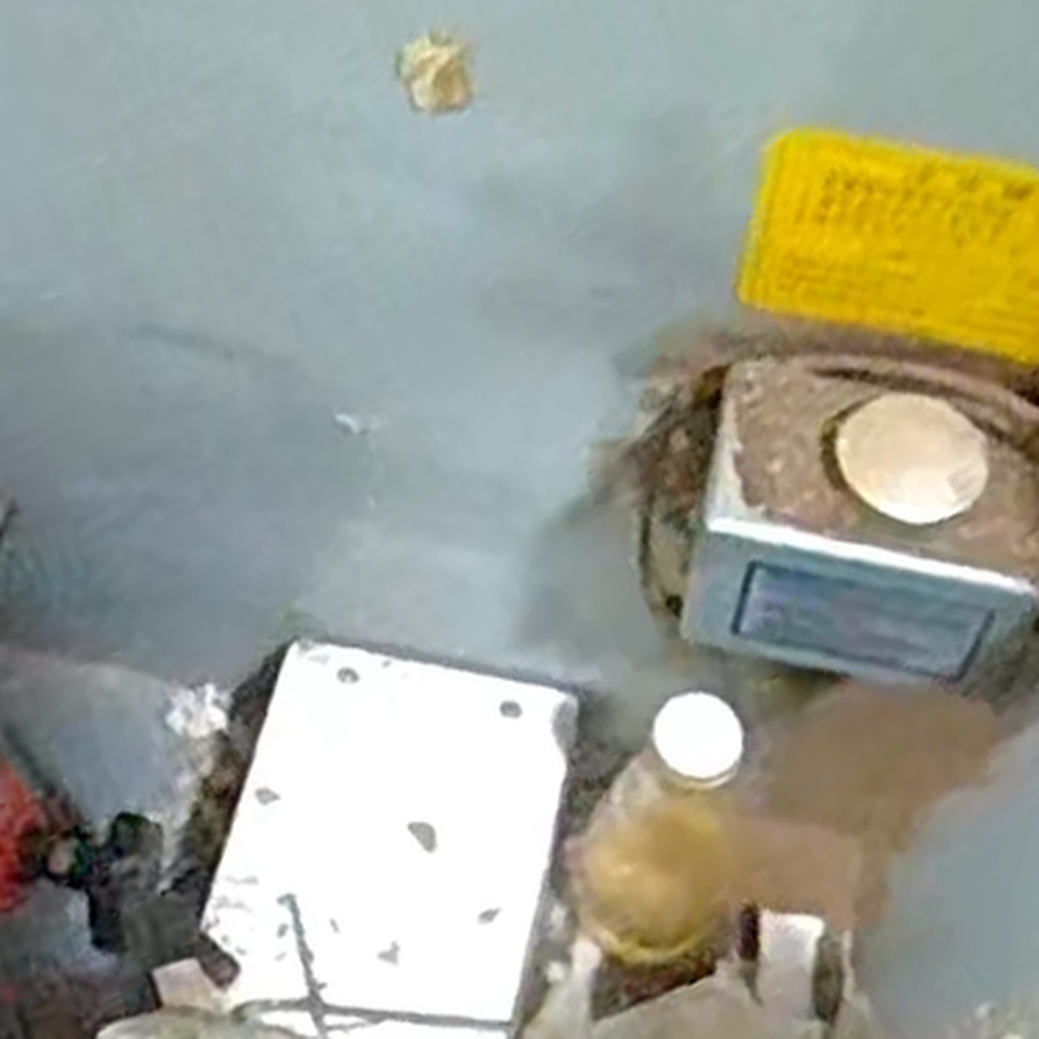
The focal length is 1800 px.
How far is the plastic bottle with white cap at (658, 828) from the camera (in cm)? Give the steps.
Edges: (674, 695), (663, 965)
True span ~ 13.1 cm
Span in pixels = sqrt((674 - 663)**2 + (965 - 695)**2) = 270 px
Distance from the camera = focal length * true span / span in pixels = 1800 * 13.1 / 270 = 87.3 cm
